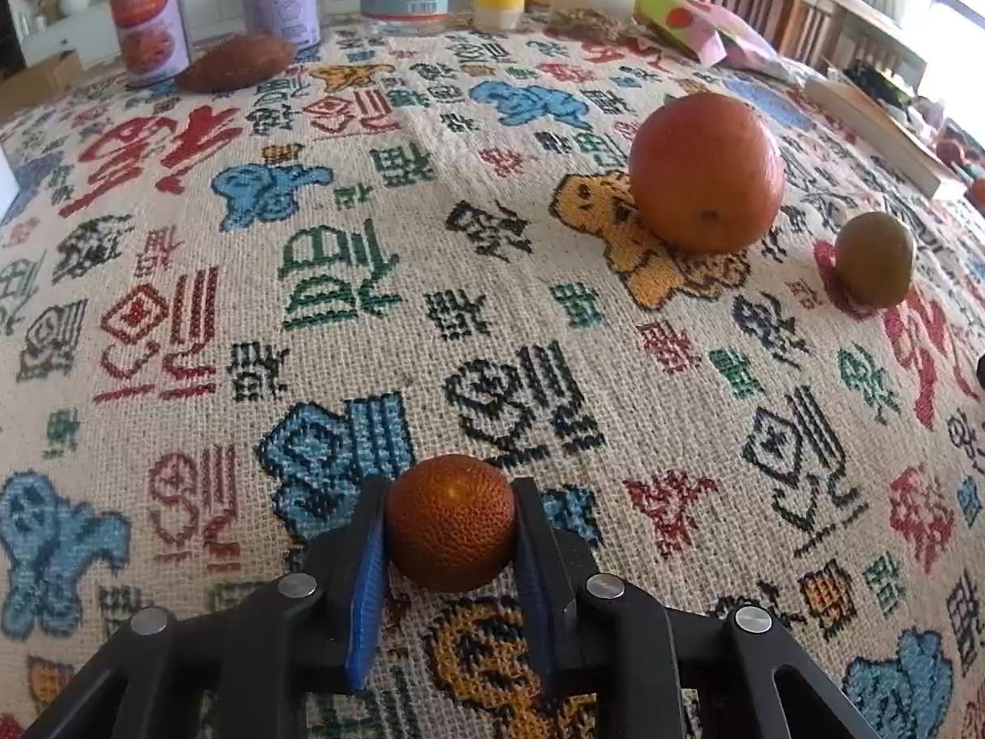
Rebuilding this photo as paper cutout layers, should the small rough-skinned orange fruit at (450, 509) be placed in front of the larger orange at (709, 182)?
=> Yes.
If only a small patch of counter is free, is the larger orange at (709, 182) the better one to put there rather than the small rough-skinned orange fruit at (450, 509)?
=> No.
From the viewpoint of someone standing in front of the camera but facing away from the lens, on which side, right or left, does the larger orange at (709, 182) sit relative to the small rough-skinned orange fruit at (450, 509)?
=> Right.
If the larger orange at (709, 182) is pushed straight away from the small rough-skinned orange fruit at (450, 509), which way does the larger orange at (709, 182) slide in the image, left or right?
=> Right.
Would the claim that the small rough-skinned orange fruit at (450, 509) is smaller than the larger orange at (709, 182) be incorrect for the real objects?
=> No.
